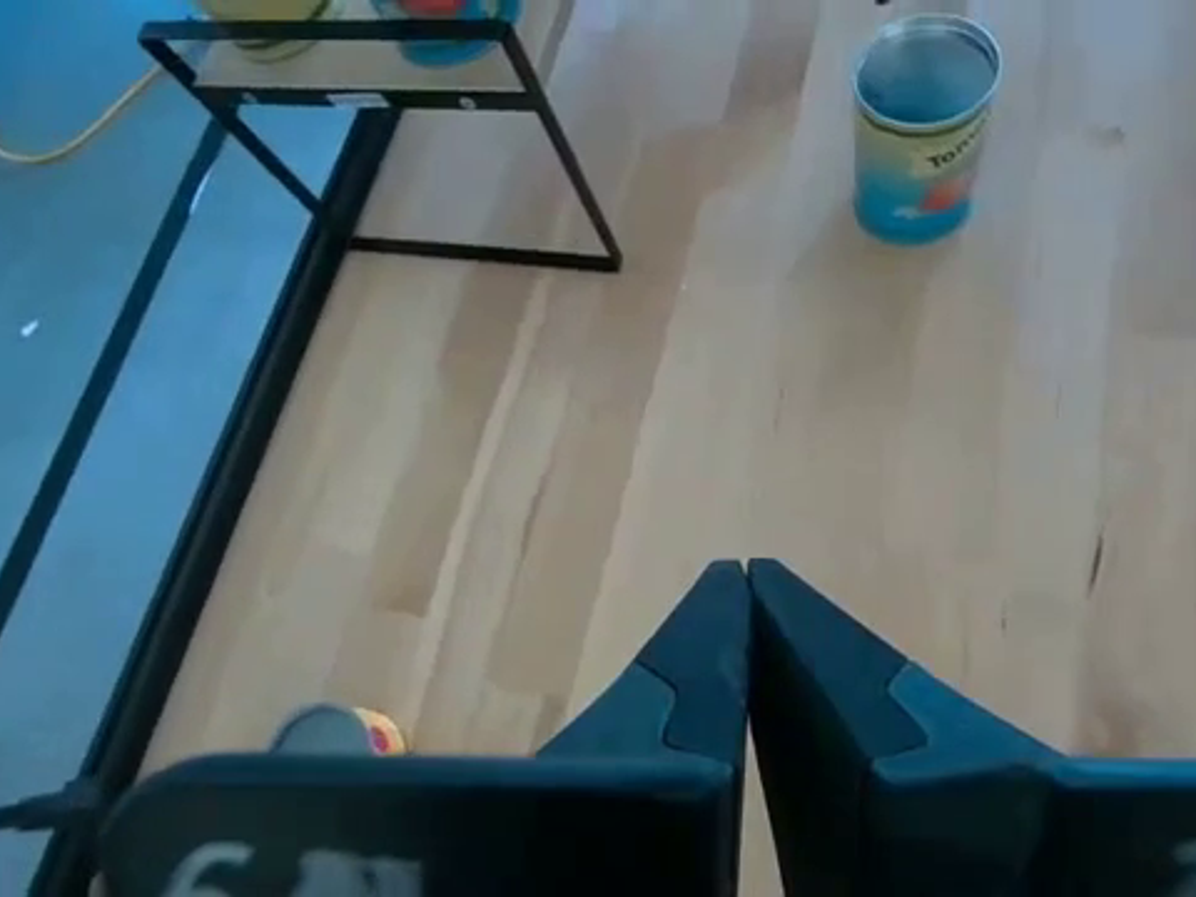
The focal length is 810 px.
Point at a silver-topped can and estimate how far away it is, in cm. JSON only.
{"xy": [930, 61], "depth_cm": 39.2}
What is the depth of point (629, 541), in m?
0.438
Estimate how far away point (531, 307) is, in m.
0.505
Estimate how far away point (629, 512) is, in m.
0.444
